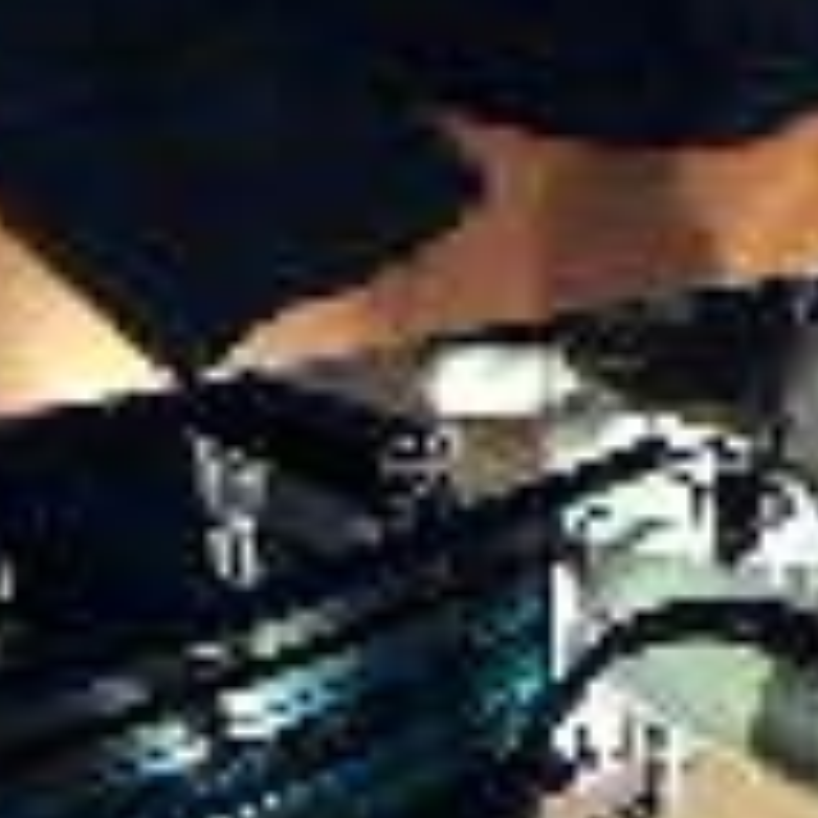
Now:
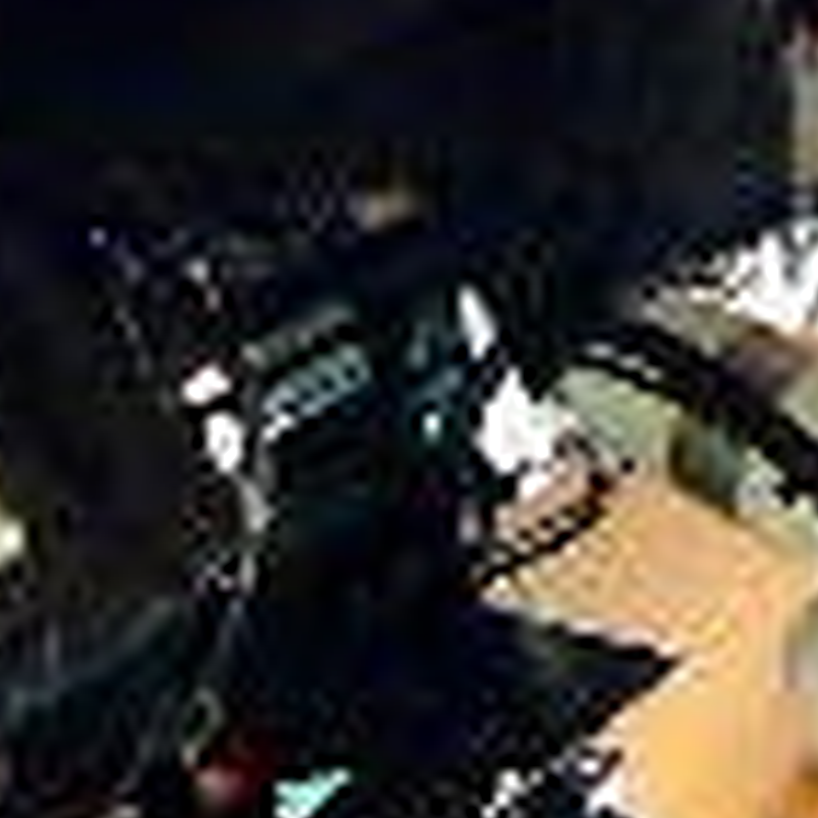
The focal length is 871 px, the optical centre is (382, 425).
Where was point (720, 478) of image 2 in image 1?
[808, 746]
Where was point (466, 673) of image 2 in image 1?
out of view
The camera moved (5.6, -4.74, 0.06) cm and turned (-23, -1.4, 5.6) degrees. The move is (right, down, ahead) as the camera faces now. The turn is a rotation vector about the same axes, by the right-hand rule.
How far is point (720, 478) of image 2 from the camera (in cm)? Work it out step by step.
In image 1: (808, 746)
Lens distortion: too large to triangulate
Estimated depth ≈ 38.0 cm
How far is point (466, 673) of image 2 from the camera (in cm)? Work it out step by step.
In image 1: out of view, so can't triangulate
Estimated depth ≈ 49.1 cm
